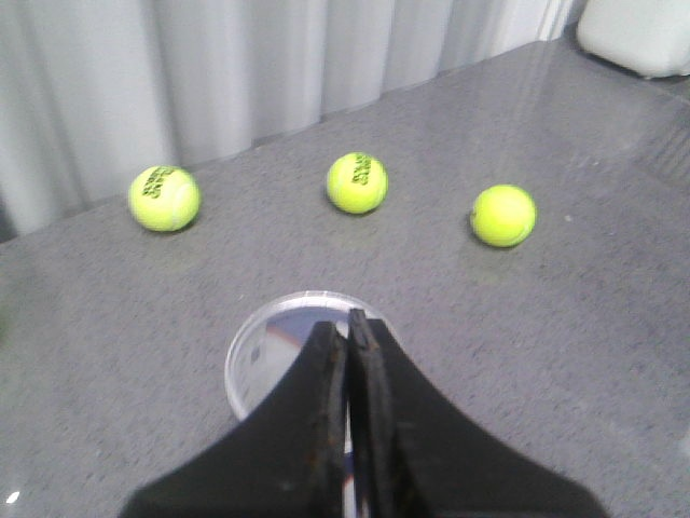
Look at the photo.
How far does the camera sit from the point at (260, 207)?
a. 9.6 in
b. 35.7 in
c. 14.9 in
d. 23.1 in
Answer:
d
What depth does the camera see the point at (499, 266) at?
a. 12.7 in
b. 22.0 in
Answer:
b
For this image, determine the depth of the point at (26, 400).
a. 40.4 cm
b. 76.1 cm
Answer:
a
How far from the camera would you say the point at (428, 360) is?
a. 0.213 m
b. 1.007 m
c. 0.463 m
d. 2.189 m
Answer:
c
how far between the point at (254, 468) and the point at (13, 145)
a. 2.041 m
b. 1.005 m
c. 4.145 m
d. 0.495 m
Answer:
d
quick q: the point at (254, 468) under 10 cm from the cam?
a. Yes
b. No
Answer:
a
